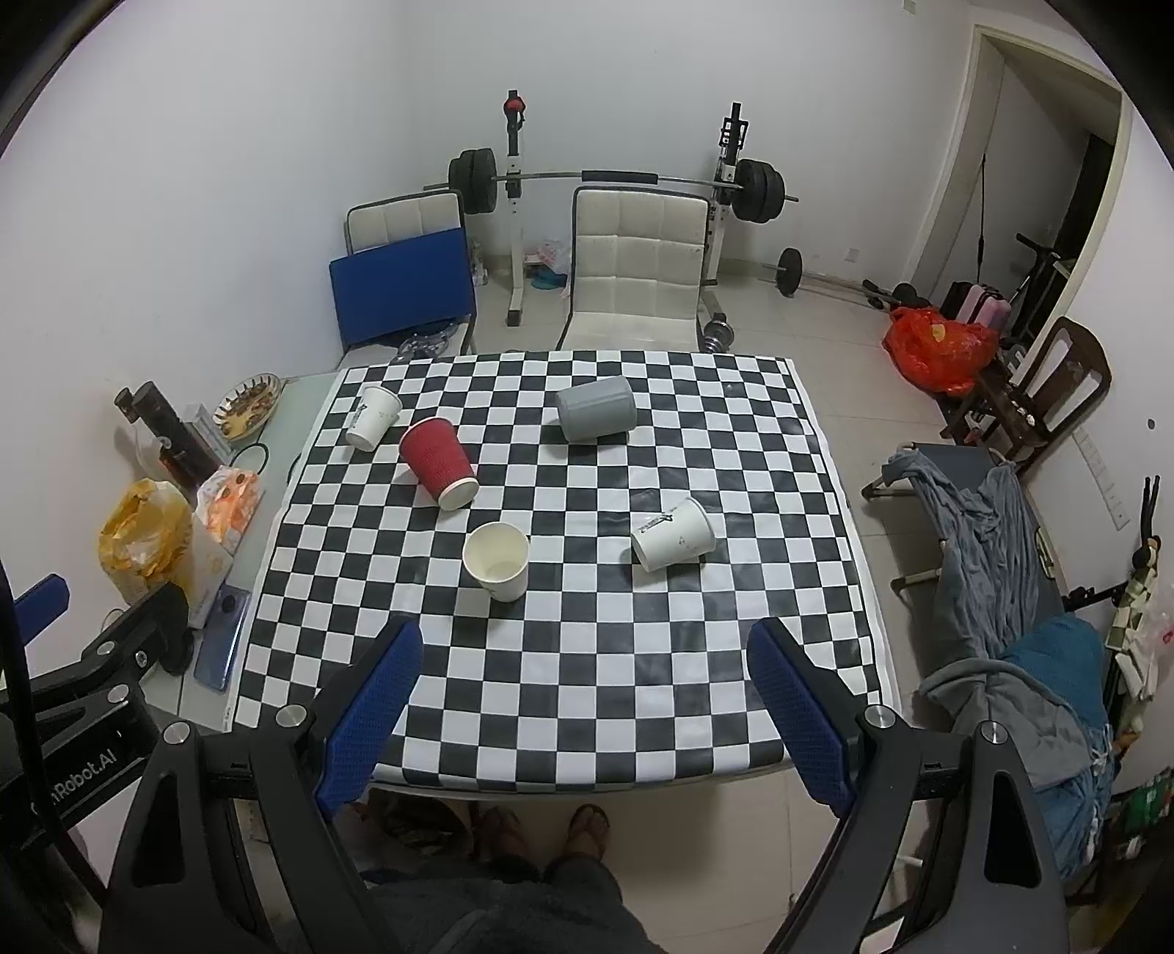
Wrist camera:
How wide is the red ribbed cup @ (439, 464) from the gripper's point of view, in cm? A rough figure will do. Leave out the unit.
8
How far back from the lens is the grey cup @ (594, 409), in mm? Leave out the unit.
636
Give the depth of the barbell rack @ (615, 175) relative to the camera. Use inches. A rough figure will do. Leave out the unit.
64
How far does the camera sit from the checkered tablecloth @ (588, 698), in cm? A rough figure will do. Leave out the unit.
48
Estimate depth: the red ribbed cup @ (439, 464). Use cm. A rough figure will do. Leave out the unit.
58
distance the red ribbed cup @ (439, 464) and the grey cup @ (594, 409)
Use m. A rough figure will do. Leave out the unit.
0.23
